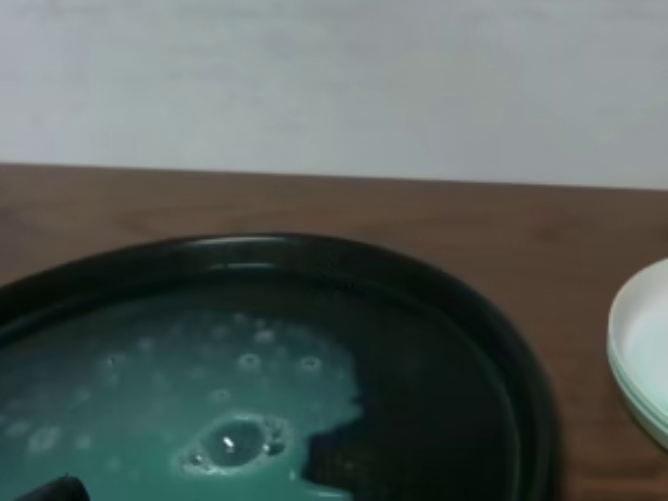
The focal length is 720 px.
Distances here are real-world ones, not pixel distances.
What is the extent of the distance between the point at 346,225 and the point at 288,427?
0.228m

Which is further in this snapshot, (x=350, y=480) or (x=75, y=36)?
(x=75, y=36)

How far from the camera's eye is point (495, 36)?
55.3 cm

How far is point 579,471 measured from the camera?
316 millimetres

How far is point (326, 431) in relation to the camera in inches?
13.97

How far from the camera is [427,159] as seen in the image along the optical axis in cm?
61.5

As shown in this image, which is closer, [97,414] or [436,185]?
[97,414]

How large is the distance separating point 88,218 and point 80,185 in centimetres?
7.6

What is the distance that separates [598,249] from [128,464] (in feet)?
1.106

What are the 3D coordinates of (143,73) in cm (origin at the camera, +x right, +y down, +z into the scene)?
(-15.9, -15.0, 64.3)

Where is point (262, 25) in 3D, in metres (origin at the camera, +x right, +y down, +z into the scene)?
(-0.055, -0.182, 0.597)

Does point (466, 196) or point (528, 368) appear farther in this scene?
point (466, 196)

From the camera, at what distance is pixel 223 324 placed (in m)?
0.448

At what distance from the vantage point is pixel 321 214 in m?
0.583

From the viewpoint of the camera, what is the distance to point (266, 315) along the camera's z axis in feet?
1.478

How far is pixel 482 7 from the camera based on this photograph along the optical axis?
1.791 ft

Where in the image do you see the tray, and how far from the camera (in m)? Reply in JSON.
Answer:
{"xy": [535, 462], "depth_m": 0.308}

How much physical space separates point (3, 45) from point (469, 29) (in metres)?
0.401
